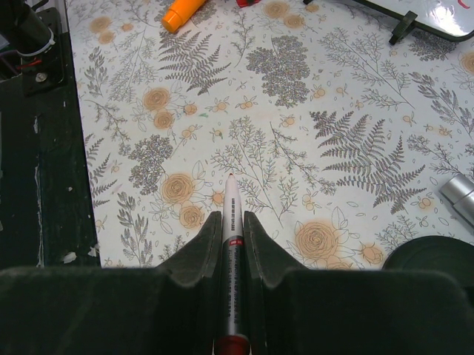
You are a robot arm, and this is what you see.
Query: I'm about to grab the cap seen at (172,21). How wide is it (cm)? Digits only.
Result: 2.9
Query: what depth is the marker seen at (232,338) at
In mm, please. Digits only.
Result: 79
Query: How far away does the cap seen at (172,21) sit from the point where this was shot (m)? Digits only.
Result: 0.447
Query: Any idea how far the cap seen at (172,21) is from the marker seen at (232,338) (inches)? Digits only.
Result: 18.9
